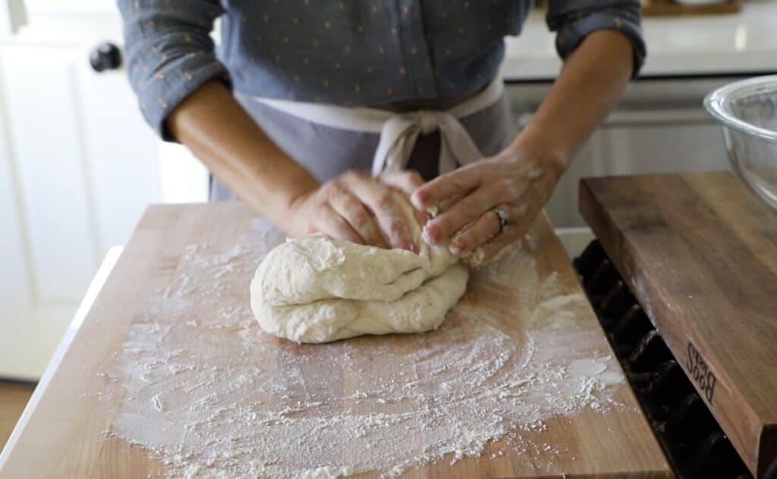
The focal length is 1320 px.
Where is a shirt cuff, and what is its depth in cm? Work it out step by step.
Pixel: (175, 86)
Endpoints: (142, 112), (215, 57)
Size in the image = √((215 - 142)² + (112 - 57)²) = 91 px
Real size ≈ 10.9 cm
Depth = focal length · real size / size in the image = 1320 · 10.9 / 91 = 158.1 cm
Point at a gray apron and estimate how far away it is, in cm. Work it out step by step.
Pixel: (359, 144)
Endpoints: (212, 177), (508, 134)
Size in the image = √((508 - 212)² + (177 - 134)²) = 299 px
Real size ≈ 39.4 cm
Depth = focal length · real size / size in the image = 1320 · 39.4 / 299 = 173.9 cm
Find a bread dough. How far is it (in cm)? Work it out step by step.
Pixel: (353, 288)
Endpoints: (251, 294), (467, 278)
Size in the image = √((467 - 251)² + (294 - 278)²) = 217 px
Real size ≈ 23.6 cm
Depth = focal length · real size / size in the image = 1320 · 23.6 / 217 = 143.6 cm
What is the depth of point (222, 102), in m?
1.590
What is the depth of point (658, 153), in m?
2.202
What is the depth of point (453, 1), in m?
1.663
